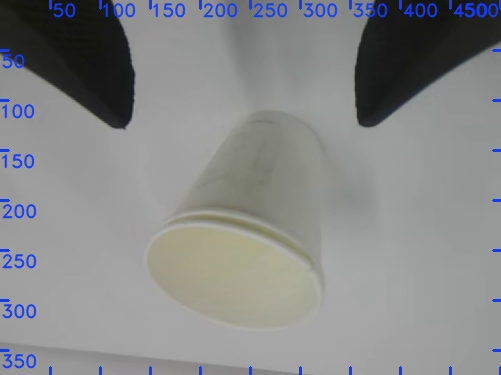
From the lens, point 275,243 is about 13 cm away.
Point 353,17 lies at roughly 15 cm from the camera.
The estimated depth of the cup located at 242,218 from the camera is 13 cm.
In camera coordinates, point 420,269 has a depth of 24 cm.
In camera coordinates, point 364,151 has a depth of 19 cm.
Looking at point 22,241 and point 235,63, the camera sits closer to point 235,63.
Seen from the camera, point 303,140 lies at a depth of 18 cm.
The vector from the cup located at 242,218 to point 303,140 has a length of 6 cm.
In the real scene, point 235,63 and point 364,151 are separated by 7 cm, point to point.
